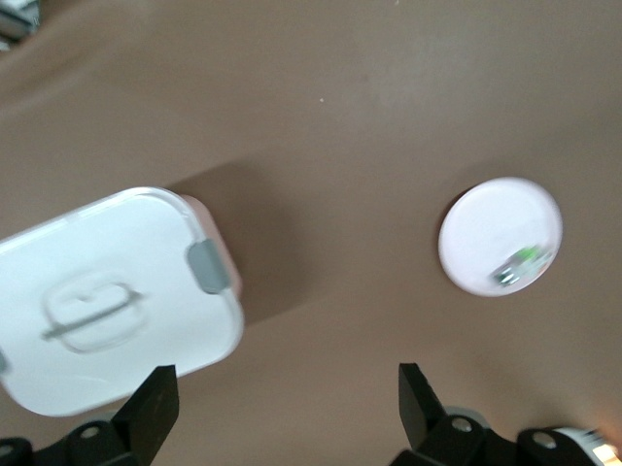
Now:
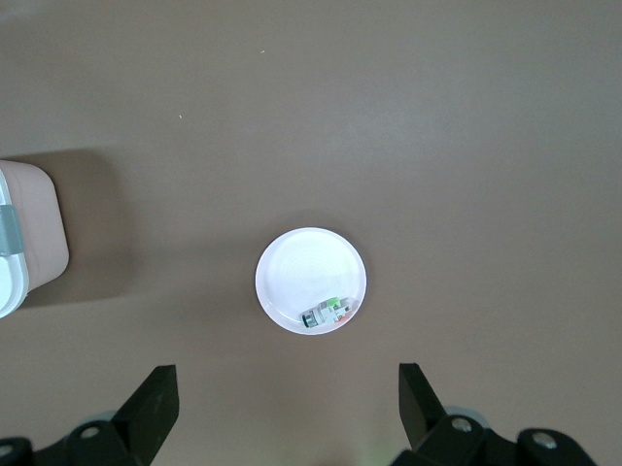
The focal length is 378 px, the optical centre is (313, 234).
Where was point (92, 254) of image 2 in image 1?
[260, 271]
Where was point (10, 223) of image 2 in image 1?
[215, 258]
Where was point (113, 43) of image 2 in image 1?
[232, 40]
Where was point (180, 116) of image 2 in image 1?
[322, 101]
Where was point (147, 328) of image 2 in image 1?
[332, 330]
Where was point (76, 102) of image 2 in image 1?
[208, 116]
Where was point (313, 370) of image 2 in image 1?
[512, 328]
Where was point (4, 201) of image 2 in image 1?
[203, 236]
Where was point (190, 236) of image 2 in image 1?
[359, 224]
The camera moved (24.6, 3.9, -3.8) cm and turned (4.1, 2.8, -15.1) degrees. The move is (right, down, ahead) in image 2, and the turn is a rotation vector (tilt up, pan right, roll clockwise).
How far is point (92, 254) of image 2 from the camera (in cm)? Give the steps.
In image 1: (260, 271)
Lens distortion: small
Corrected for the turn = (260, 271) rotated by (-4.1, -2.8, 15.1) degrees = (229, 281)
Disparity in x = 229 − 92 = 137 px
Pixels from centre = 229 − 313 = -84 px
Depth = (focal length × move right − pixels from centre × move ahead) ÷ disparity = (378 × 24.6 − (-84) × (-3.8)) ÷ 137 = (9298.8 − 319.2) ÷ 137 = 8979.6 ÷ 137 = 65.5 cm
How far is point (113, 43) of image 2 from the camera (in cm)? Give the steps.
In image 1: (232, 40)
Lens distortion: small
Corrected for the turn = (232, 40) rotated by (-4.1, -2.8, 15.1) degrees = (265, 55)
Disparity in x = 265 − 113 = 152 px
Pixels from centre = 265 − 313 = -48 px
Depth = (focal length × move right − pixels from centre × move ahead) ÷ disparity = (378 × 24.6 − (-48) × (-3.8)) ÷ 152 = (9298.8 − 182.4) ÷ 152 = 9116.4 ÷ 152 = 60.0 cm
